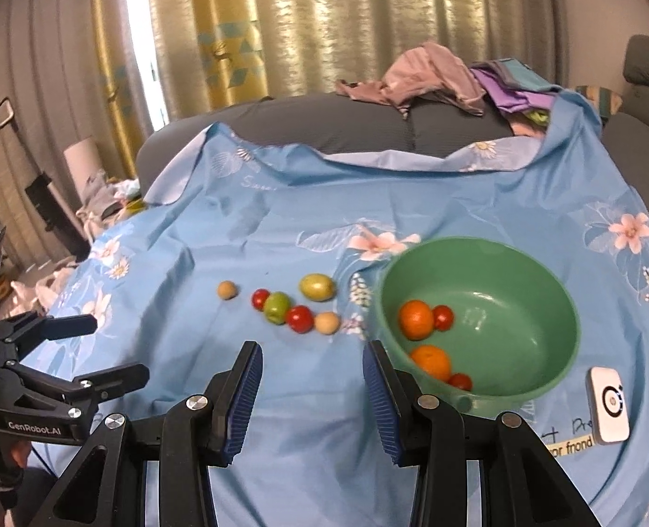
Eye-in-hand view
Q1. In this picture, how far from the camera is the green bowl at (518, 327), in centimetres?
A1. 27.0 cm from the camera.

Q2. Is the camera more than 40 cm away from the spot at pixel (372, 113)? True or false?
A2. true

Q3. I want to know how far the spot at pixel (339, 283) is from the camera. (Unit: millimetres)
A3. Looks like 359 mm.

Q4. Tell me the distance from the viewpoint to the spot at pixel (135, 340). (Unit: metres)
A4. Estimated at 0.293 m.

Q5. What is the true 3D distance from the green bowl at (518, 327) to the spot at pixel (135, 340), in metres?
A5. Roughly 0.458 m.

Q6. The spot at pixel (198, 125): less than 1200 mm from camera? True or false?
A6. true

